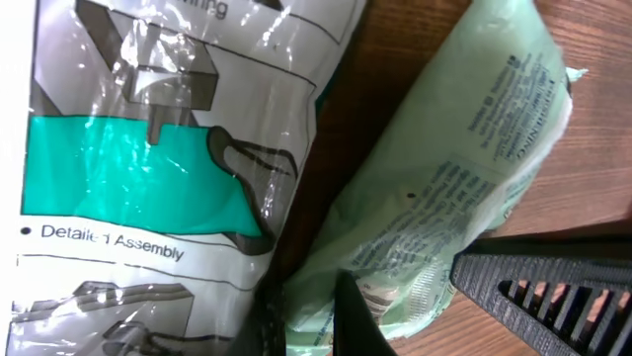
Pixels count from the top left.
Q: does the gripper need to shift right to line up with the teal-and-white printed bag @ (148, 169)
Return a boolean.
A: False
